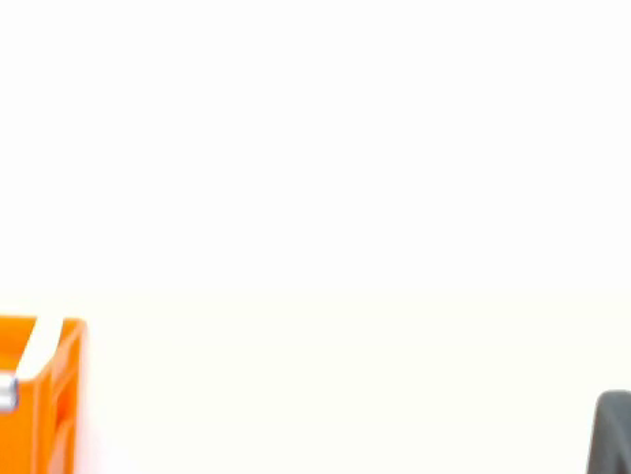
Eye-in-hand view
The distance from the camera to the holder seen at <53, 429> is 21 inches.
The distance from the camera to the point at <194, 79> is 22 inches.
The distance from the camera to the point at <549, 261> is 23 inches.
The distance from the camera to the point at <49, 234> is 23 inches.
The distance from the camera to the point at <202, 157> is 23 inches.
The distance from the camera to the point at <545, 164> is 23 inches.
